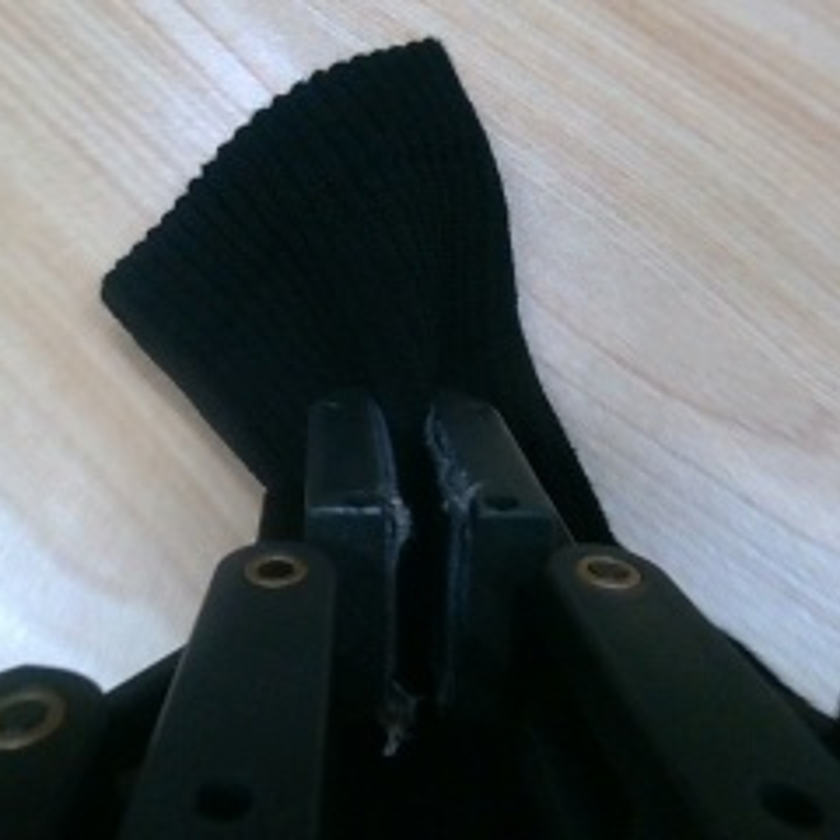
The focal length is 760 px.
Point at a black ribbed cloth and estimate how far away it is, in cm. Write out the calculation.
Position in the image: (313, 281)
Opposite edges: (187, 391), (512, 290)
Size in pixels = sqrt((512 - 187)^2 + (391 - 290)^2) = 340 px
True size ≈ 5.0 cm
Depth = focal length * true size / size in pixels = 760 * 5.0 / 340 = 11.2 cm
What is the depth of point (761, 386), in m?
0.124
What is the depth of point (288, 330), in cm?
10.7
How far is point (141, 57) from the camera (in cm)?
14.0
